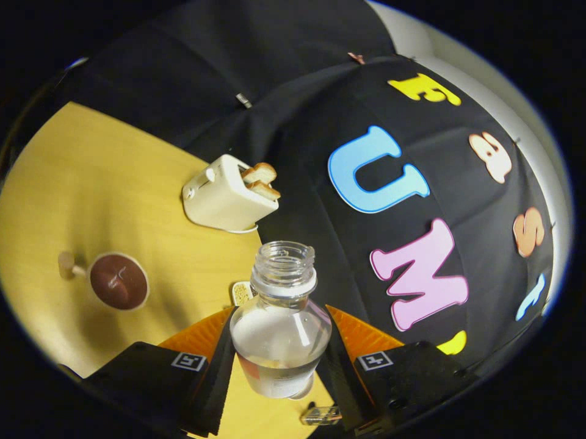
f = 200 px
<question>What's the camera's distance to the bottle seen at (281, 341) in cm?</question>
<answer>9</answer>
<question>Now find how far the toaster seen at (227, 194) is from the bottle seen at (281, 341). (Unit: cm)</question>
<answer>39</answer>
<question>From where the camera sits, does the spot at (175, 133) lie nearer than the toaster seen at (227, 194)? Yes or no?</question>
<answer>No.</answer>
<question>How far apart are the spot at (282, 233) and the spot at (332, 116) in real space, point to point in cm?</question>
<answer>62</answer>
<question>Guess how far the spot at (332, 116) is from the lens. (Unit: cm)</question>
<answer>76</answer>
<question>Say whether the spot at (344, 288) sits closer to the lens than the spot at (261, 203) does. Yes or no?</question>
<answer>No.</answer>
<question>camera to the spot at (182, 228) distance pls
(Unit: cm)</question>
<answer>43</answer>
